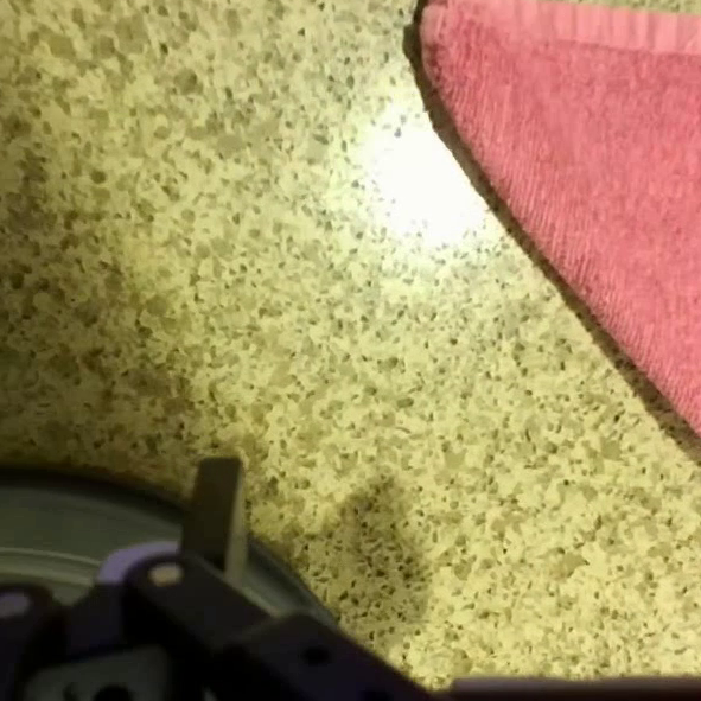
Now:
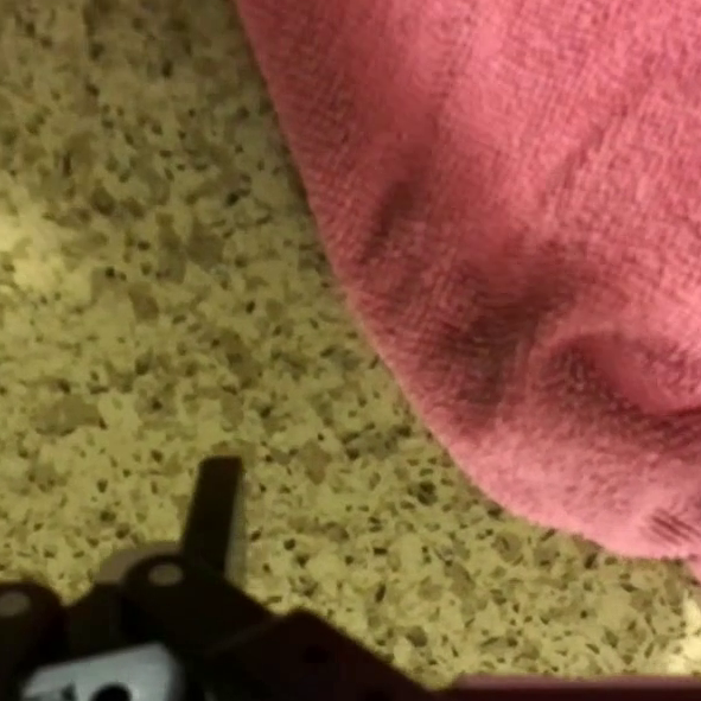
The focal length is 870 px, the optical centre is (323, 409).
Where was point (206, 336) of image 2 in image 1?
[631, 492]
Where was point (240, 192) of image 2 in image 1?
[625, 410]
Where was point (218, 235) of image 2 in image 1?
[620, 437]
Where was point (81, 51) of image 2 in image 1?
[521, 371]
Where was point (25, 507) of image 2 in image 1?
[566, 619]
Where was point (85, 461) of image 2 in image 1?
[589, 583]
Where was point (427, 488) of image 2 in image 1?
out of view
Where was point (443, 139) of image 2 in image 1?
out of view
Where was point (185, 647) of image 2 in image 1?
on the gripper
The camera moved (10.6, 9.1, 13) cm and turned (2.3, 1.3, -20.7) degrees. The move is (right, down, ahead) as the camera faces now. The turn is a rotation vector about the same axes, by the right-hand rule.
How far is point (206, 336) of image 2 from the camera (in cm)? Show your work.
Same point in image 1: (631, 492)
Lens distortion: small
With the camera's turn undone = (631, 492) rotated by (-2.3, -1.3, 20.7) degrees = (556, 626)
Shift in x = 556 − 206 = 350 px
Pixels from centre = 556 − 323 = 233 px
Depth = (focal length × move right − pixels from centre × move ahead) / shift = (870 × 10.6 − 233 × 13) / 350 = (9222 − 3029) / 350 = 6193 / 350 = 17.7 cm
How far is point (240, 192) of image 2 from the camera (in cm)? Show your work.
Same point in image 1: (625, 410)
Lens distortion: small
With the camera's turn undone = (625, 410) rotated by (-2.3, -1.3, 20.7) degrees = (578, 547)
Shift in y = 547 − 192 = 355 px
Pixels from centre = 547 − 409 = 138 px
Depth = (focal length × move down − pixels from centre × move ahead) / shift = (870 × 9.1 − 138 × 13) / 355 = (7917 − 1794) / 355 = 6123 / 355 = 17.2 cm
